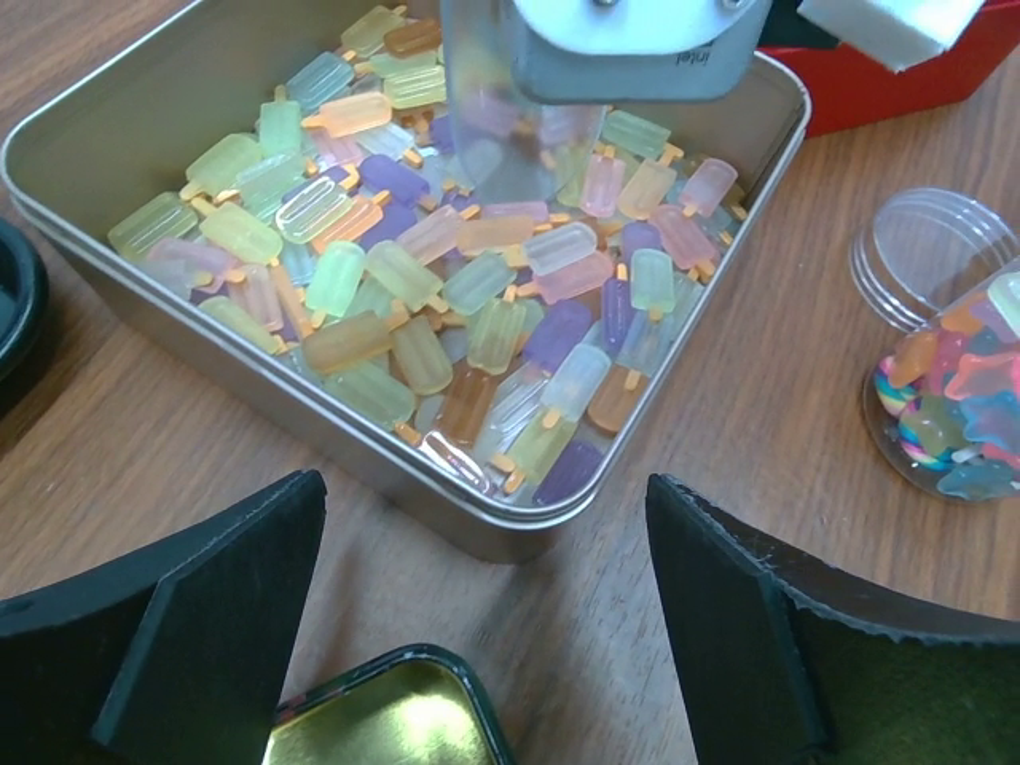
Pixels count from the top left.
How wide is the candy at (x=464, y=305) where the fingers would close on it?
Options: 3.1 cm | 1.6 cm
1.6 cm
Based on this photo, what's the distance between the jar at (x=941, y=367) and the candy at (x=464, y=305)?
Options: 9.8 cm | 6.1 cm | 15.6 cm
15.6 cm
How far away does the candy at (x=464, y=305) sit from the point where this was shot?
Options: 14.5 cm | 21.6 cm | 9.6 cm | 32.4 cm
21.6 cm
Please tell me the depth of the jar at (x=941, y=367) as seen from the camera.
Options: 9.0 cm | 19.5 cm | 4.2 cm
19.5 cm
